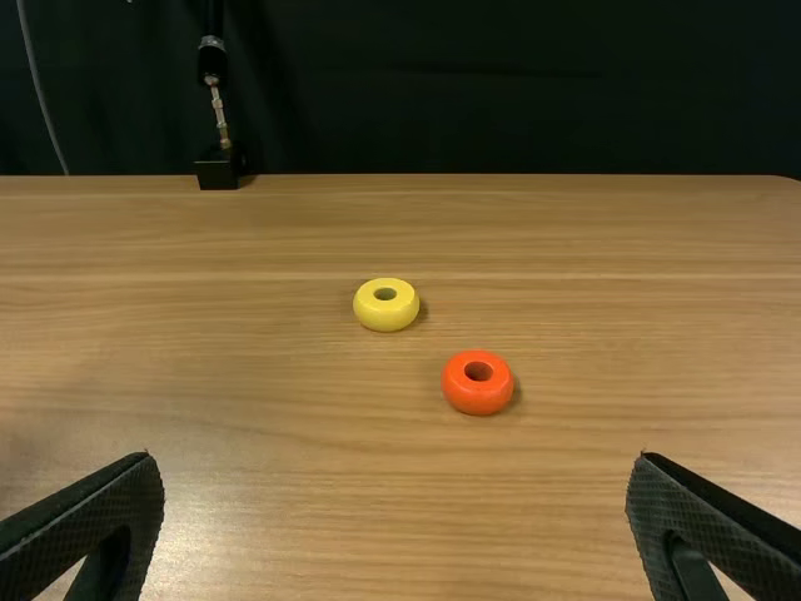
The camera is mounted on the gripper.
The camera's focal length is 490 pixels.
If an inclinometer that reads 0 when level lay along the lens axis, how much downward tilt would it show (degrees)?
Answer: 36 degrees.
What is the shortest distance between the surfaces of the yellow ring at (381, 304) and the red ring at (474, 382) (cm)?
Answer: 5.6cm.
